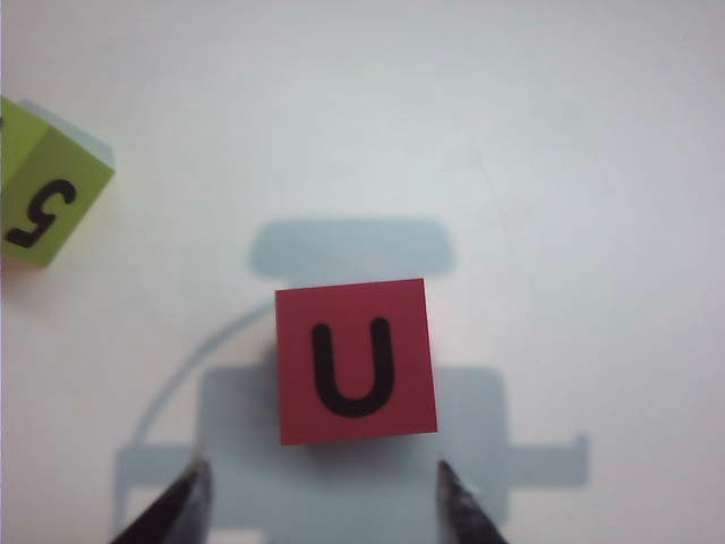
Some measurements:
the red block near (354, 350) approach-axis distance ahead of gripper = 7.0 cm
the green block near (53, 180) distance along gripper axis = 13.1 cm
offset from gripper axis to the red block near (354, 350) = 0.2 cm to the right and 3.0 cm down
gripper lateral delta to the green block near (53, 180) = 12.0 cm to the left
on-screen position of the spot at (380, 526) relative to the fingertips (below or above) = below
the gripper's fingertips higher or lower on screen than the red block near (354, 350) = lower
